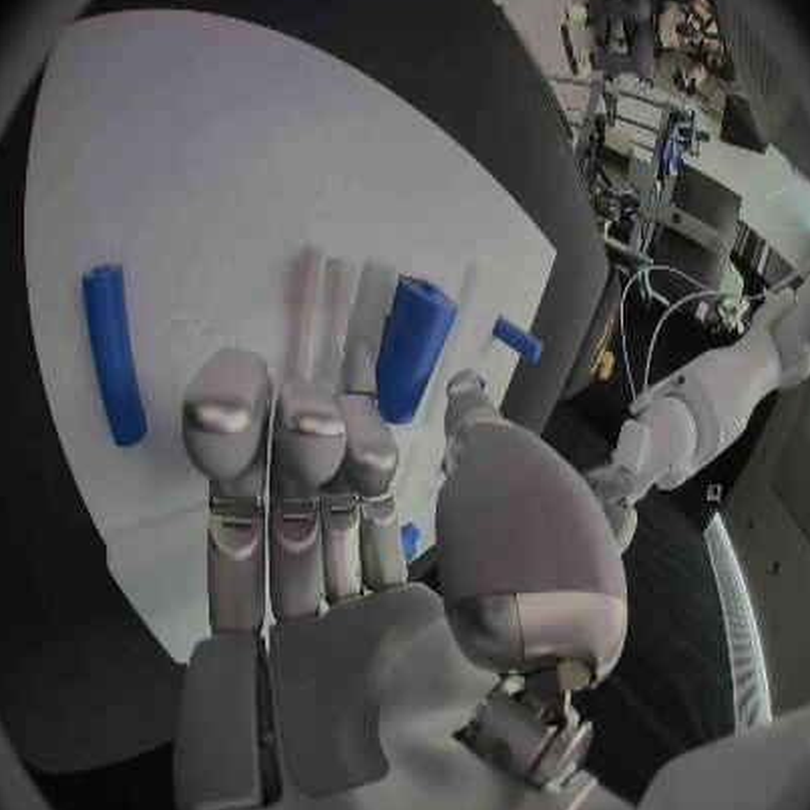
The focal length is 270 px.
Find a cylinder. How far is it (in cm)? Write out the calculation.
Pixel: (413, 344)
Opposite edges: (381, 344), (436, 360)
Size in pixels = √((436 − 381)² + (360 − 344)²) = 57 px
Actual size ≈ 3.0 cm
Depth = focal length × actual size ÷ size in pixels = 270 × 3.0 ÷ 57 = 14.2 cm
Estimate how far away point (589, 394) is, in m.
2.458
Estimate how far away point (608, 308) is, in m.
1.099
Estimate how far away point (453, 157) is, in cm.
11.9
